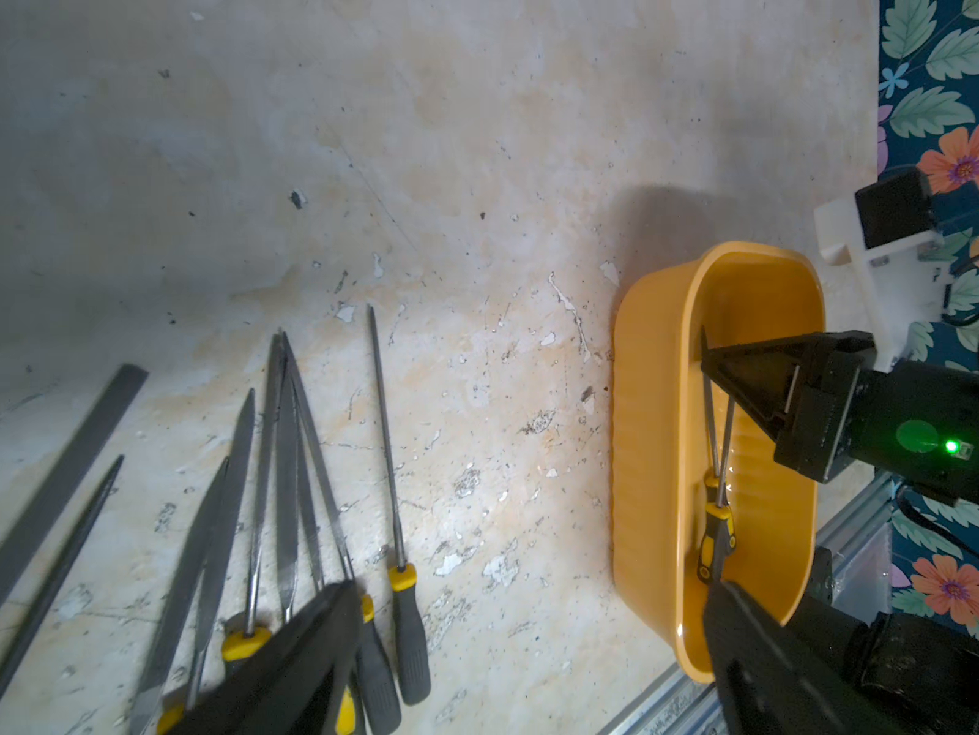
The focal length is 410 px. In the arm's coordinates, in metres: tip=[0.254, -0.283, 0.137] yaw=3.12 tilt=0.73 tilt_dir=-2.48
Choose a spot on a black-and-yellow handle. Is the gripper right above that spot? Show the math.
Black-and-yellow handle: at (409, 626)
Going straight down, the gripper lands at: (395, 473)
Offset right in the picture ≈ 0.003 m
Offset up in the picture ≈ -0.065 m
Picture right, in the arm's axes = (cos(yaw), sin(yaw)) = (cos(3.12), sin(3.12)) = (-1.000, 0.022)
Picture up, in the arm's axes = (-sin(yaw), cos(yaw)) = (-0.022, -1.000)
Move = offset right × picture right + offset up × picture up = 0.003 × (-1.000, 0.022) + (-0.065) × (-0.022, -1.000) = (-0.002, 0.065) m
New position = tip + move = (0.254, -0.283) + (-0.002, 0.065) = (0.252, -0.218) m
Distance to move = √((-0.002)² + 0.065²) = 0.065 m
Lined up (within 0.02 m)? 0.065 ≥ 0.02, so no
